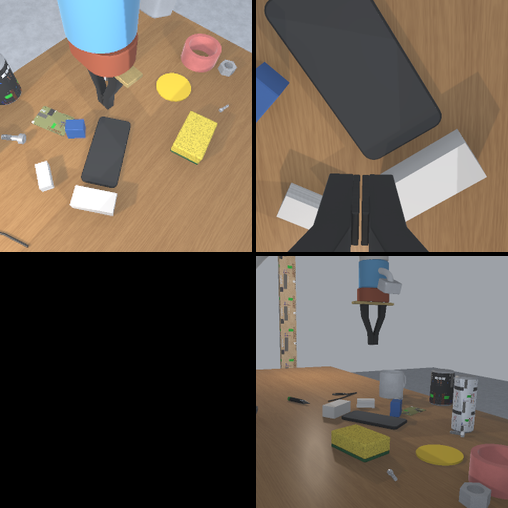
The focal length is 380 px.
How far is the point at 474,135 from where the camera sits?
343 mm

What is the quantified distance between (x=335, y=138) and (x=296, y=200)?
0.065 m

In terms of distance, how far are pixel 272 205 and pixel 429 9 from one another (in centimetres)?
22.9

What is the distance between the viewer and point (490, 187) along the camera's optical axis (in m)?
0.362

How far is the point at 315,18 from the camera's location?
29.6 centimetres

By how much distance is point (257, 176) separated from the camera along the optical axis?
35.3cm

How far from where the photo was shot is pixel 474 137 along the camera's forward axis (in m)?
0.344

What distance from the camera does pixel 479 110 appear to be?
0.335 meters

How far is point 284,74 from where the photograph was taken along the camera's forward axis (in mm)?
319

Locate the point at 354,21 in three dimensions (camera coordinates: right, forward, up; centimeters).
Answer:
(-2.2, 29.7, 8.1)

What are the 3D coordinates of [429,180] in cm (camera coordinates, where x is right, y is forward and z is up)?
(4.0, 32.3, -4.6)

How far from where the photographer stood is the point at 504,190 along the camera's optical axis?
1.194ft

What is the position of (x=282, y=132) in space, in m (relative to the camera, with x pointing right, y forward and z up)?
(-0.088, 0.338, -0.006)

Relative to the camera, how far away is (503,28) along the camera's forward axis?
310mm
